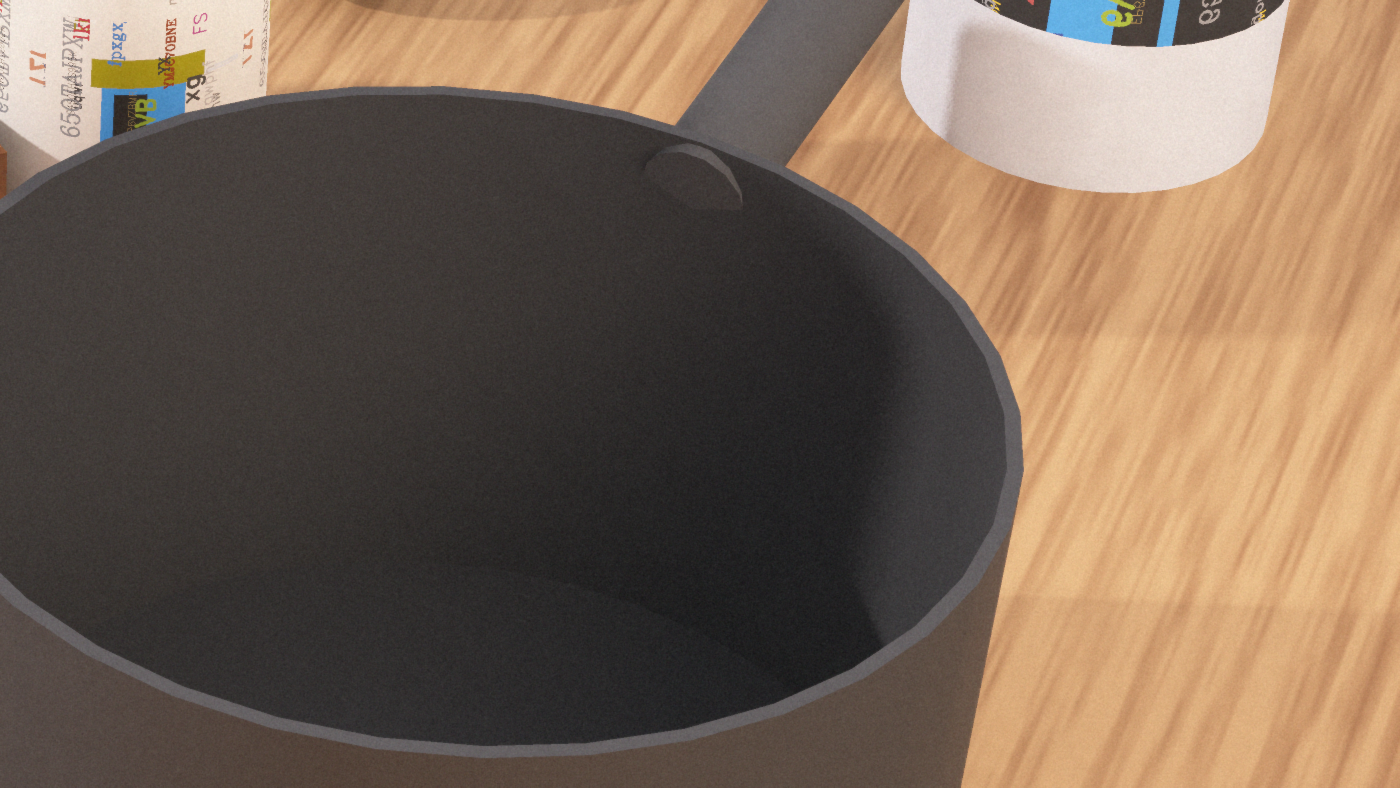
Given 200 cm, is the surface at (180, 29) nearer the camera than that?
yes
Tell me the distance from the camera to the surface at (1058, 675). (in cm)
105.3
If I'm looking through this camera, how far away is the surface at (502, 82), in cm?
121.3
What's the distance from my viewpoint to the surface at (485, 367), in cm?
102.9
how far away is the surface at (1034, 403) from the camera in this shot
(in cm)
112.9
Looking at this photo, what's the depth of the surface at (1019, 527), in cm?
109.2
